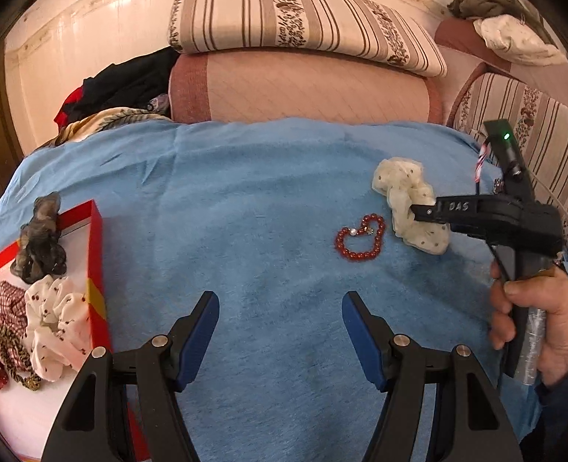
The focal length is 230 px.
### How far off is the surface at (451, 148) from whoever took this picture?
436 millimeters

### Which of these two is further from the camera: the surface at (413, 281), the surface at (345, 83)?
the surface at (345, 83)

### which of the surface at (189, 361) and the surface at (147, 228) does the camera see from farther away
the surface at (147, 228)

### The surface at (100, 281) or the surface at (262, 77): which one is farther away from the camera?
the surface at (262, 77)

